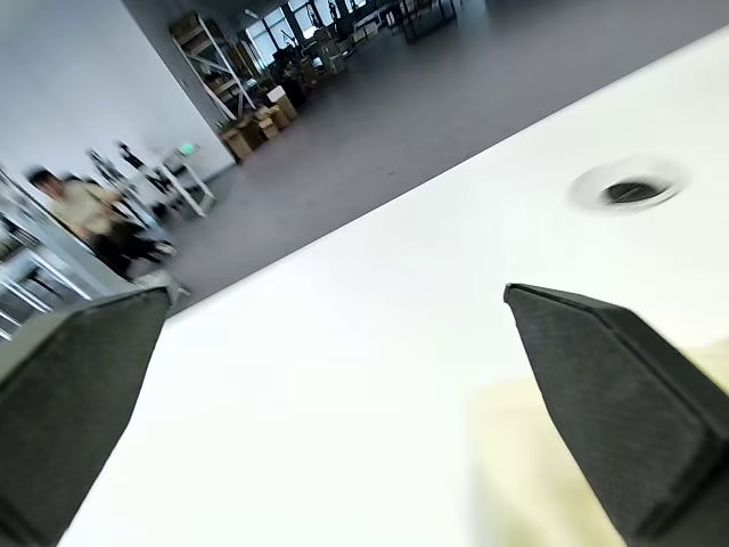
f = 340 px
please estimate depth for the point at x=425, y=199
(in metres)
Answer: 0.394
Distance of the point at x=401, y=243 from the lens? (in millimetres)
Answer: 359
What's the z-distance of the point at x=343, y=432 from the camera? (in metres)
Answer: 0.223
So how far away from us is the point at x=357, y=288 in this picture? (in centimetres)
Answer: 34.4
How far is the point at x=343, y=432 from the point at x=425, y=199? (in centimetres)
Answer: 27.3
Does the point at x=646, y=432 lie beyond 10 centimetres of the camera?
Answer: no
